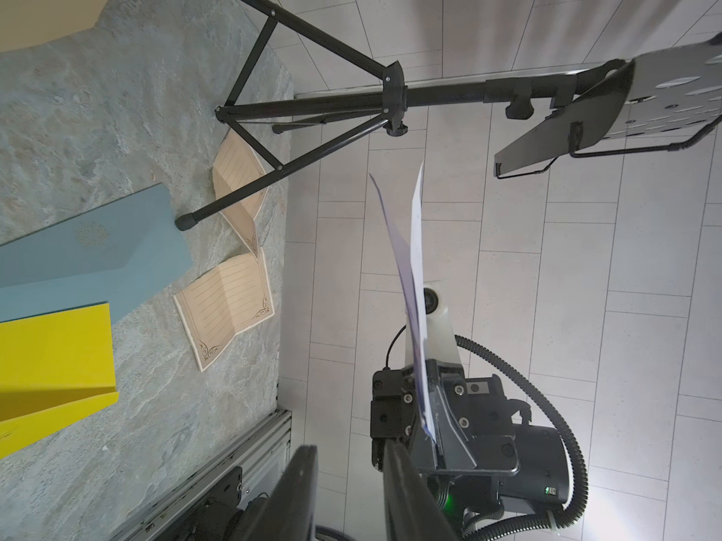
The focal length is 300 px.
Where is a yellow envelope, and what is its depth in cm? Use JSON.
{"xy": [24, 376], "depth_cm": 26.6}
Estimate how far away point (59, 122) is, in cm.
27.6
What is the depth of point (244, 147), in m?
0.520
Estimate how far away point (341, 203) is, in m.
0.720
